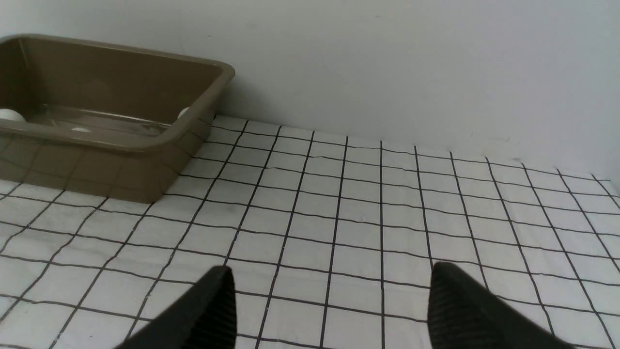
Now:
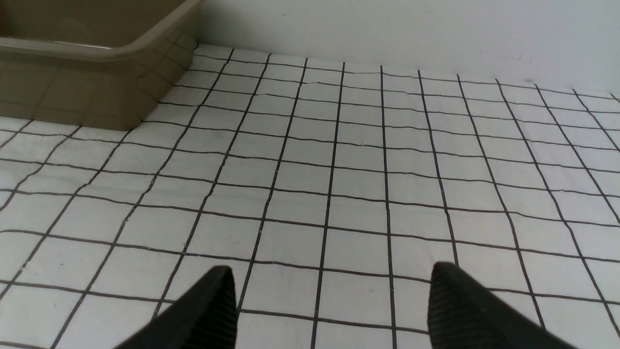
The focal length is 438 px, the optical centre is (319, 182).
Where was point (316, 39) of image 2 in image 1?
[322, 115]
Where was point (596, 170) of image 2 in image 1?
[573, 254]
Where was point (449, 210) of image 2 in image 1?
hidden
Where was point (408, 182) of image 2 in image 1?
[402, 262]
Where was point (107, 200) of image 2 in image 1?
[131, 274]
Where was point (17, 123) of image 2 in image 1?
[51, 193]
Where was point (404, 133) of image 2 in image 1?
[399, 211]
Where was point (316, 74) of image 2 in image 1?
[321, 148]
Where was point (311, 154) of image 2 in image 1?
[315, 231]
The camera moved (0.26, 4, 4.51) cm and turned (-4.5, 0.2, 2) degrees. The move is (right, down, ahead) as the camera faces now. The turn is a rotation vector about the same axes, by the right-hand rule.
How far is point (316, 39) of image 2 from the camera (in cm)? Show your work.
In image 1: (322, 115)
Lens distortion: small
Corrected for the turn = (322, 115) rotated by (4.5, -0.2, -2) degrees = (318, 79)
Parallax in y = 79 - 39 = 40 px
Pixels from centre = 79 - 182 = -103 px
Depth = (focal length × move down - pixels from centre × move ahead) / parallax = (438 × 4 - (-103) × 4.51) / 40 = (1752 - (-464.53)) / 40 = 2216.53 / 40 = 55.4 cm
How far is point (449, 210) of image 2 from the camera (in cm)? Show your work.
In image 1: hidden, so can't triangulate
Estimated depth ≈ 35.8 cm
